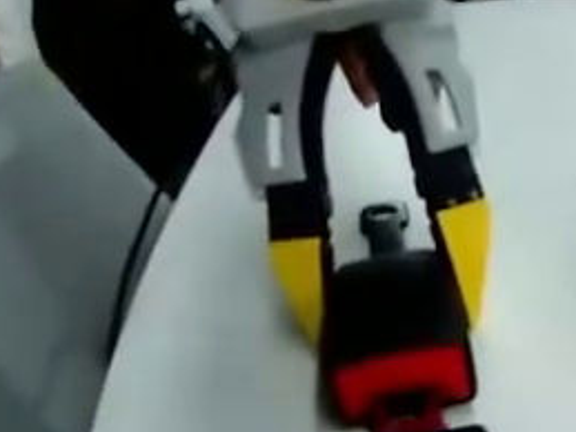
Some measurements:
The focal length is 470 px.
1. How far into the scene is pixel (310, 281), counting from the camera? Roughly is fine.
About 0.18 meters.
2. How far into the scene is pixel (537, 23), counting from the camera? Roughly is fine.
About 0.85 meters.
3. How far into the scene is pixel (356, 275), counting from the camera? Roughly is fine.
About 0.18 meters.
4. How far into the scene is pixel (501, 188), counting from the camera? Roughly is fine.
About 0.26 meters.
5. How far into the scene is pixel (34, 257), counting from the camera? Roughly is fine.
About 0.26 meters.
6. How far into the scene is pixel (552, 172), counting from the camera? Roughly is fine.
About 0.26 meters.
